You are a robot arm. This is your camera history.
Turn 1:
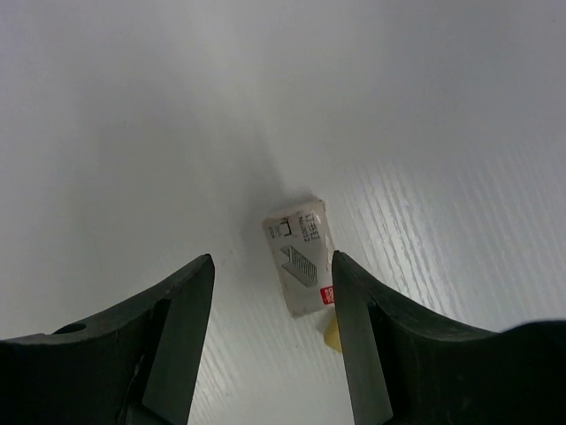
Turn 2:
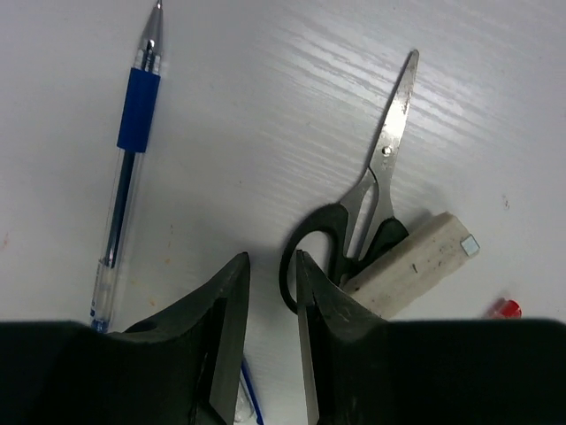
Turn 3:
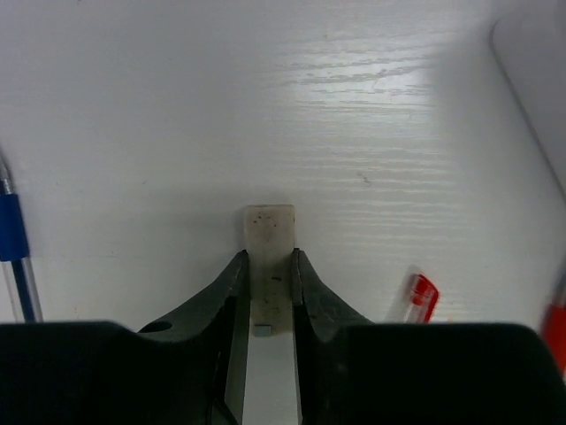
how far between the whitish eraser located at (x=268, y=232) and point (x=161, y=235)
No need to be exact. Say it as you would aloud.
five centimetres

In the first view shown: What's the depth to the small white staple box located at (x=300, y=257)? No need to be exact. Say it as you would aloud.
seventeen centimetres

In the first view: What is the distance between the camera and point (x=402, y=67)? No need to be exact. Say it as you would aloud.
seventeen centimetres

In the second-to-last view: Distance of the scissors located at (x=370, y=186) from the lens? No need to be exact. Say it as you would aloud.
fifteen centimetres

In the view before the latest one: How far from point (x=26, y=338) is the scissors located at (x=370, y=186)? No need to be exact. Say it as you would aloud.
thirteen centimetres

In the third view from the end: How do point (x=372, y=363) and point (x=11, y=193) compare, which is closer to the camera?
point (x=372, y=363)

